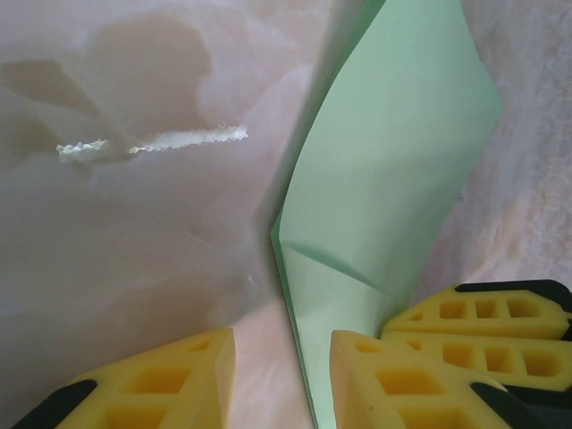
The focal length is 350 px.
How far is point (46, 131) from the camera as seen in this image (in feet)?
0.209

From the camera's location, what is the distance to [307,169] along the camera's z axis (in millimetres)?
108

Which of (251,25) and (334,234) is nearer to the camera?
(251,25)

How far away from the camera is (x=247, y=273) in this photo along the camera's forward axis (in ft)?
0.327

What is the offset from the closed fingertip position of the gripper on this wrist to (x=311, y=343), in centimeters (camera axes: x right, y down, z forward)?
(1.0, 1.0, 2.9)

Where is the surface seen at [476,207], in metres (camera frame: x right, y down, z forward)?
(0.112, -0.006, 0.200)

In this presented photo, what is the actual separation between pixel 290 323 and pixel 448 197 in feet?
0.355

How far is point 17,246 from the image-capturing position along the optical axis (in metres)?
0.064

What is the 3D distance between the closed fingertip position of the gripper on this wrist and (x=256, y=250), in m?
0.027

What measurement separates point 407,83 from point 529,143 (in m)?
0.167

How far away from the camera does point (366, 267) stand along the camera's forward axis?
13.8 centimetres

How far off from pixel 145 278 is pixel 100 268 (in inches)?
0.40

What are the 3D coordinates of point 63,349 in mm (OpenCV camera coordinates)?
(-45, 27, 72)

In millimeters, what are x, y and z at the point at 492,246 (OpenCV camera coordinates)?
(138, 19, 227)

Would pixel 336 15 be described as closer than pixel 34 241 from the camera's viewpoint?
No

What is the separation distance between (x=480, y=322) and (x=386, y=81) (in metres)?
0.088

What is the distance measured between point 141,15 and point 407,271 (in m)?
0.140

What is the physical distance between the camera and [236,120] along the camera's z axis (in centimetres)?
8.9

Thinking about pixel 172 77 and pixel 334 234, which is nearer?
pixel 172 77

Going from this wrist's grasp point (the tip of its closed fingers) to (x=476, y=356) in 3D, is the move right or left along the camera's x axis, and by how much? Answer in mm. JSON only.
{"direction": "right", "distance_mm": 57}

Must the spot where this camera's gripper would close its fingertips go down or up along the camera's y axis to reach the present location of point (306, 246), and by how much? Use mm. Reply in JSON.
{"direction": "up", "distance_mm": 25}

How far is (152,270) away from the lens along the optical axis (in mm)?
81

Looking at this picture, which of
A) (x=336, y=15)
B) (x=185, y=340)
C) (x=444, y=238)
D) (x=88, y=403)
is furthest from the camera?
(x=444, y=238)

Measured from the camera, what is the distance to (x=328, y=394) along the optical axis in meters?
0.134

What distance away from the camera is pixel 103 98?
6.9 cm

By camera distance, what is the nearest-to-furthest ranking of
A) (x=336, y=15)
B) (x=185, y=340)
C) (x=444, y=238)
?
(x=185, y=340), (x=336, y=15), (x=444, y=238)

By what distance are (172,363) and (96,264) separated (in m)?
0.026
